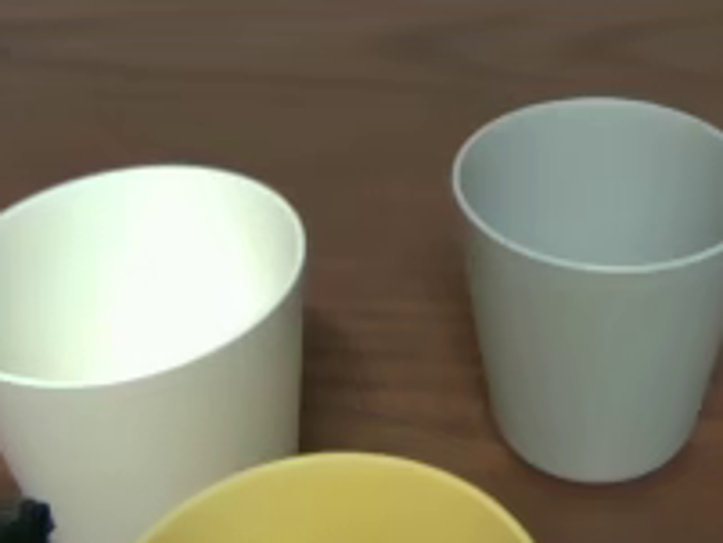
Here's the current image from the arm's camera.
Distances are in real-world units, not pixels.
From the point at (120,231) to the point at (264,494) it is 0.10 meters.
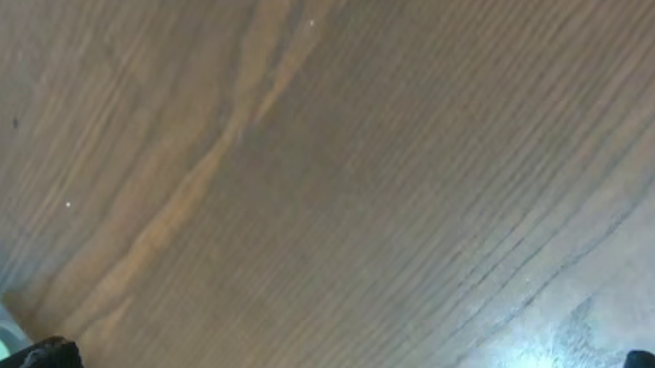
From the point at (436,43) to the point at (571,83) it is 0.06 meters.
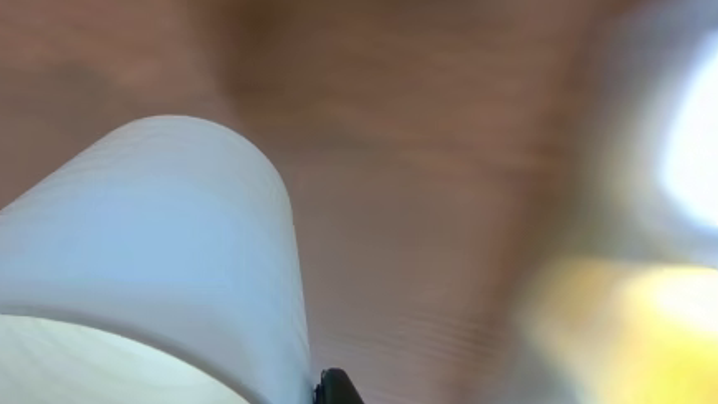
From the point at (584,199) to the point at (333,80) it is 0.15 meters.
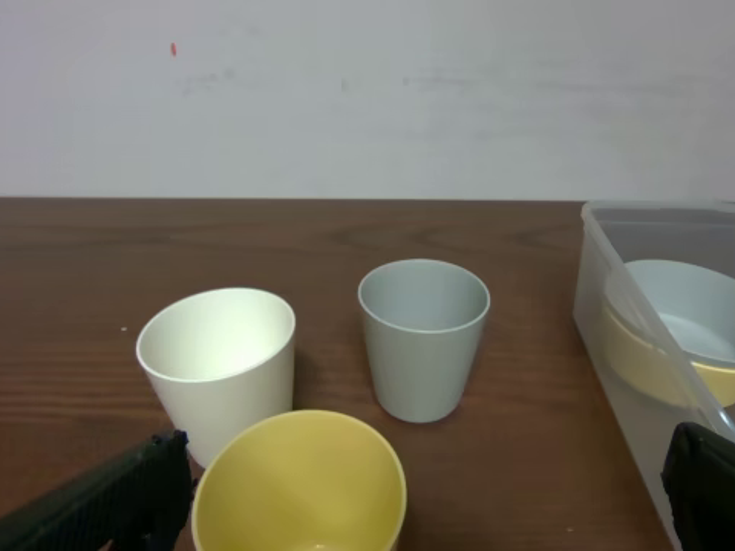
From the point at (140,141) to the point at (224,260) it is 0.20 meters.
